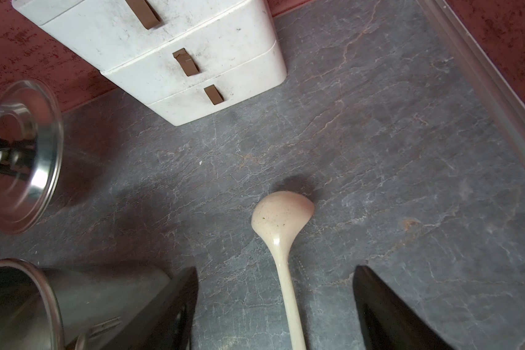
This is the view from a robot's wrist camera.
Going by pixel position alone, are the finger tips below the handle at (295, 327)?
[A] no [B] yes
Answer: [A] no
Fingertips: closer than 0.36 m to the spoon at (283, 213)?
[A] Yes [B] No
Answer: [A] Yes
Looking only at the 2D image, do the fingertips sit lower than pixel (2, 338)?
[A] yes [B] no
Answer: [B] no
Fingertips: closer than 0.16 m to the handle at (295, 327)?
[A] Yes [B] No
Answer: [B] No
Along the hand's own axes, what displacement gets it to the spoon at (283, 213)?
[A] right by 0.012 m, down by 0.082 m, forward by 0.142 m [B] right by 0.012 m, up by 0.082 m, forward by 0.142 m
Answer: [A] right by 0.012 m, down by 0.082 m, forward by 0.142 m
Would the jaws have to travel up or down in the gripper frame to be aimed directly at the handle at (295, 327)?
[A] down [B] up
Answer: [A] down
